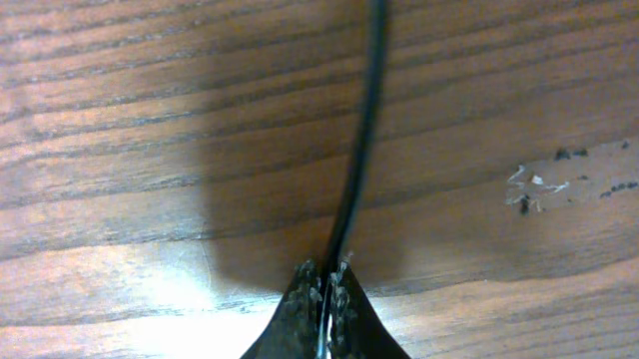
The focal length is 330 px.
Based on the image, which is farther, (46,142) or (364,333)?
(46,142)

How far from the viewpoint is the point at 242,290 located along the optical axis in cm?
9.9

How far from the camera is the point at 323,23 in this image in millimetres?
84

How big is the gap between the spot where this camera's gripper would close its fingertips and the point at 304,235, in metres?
0.02

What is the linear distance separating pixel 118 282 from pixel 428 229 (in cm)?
9.5

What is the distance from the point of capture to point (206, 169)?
9.1 cm

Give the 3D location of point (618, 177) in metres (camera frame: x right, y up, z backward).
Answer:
(0.088, 0.000, -0.094)

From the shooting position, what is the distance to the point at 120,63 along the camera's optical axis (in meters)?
0.09

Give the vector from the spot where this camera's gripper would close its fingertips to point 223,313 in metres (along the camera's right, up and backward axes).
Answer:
(-0.029, -0.007, -0.006)

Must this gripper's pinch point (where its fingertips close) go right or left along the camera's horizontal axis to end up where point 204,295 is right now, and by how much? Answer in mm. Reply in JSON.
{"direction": "left", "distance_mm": 34}

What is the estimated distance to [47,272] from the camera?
97mm

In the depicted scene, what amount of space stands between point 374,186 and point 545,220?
0.05 metres

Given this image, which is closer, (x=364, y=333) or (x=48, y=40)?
(x=364, y=333)

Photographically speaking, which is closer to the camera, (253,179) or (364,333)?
(364,333)

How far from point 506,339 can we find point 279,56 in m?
0.11

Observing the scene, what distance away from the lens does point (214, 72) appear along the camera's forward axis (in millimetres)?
86

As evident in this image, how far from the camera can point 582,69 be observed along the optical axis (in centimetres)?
8.8

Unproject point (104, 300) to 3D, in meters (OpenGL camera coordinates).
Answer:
(-0.065, -0.038, -0.099)

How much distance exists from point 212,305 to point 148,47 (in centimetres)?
7.6

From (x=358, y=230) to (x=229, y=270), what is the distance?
4.1 centimetres

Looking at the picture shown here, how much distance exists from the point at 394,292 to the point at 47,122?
11.1cm

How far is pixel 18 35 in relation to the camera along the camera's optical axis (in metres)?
0.08

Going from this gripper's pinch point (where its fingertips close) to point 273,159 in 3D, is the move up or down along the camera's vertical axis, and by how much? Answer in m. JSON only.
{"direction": "up", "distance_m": 0.040}

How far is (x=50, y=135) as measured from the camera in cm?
8.9

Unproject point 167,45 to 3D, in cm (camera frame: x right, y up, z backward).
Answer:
(-3.9, 3.5, -8.5)
